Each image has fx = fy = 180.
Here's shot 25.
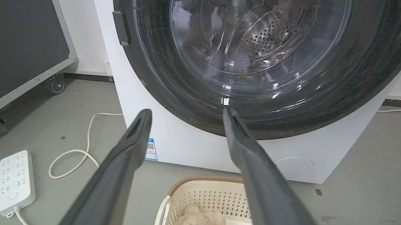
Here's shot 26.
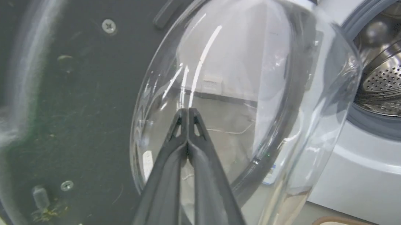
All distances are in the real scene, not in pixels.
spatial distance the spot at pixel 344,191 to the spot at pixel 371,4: 0.469m
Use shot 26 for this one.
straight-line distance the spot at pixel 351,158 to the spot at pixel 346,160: 0.014m
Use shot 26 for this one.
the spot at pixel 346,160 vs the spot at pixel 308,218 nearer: The spot at pixel 346,160
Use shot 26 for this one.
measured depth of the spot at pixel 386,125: 0.392m
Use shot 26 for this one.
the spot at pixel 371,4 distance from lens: 0.298m
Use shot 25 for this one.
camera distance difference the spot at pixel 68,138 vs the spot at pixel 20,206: 0.234m
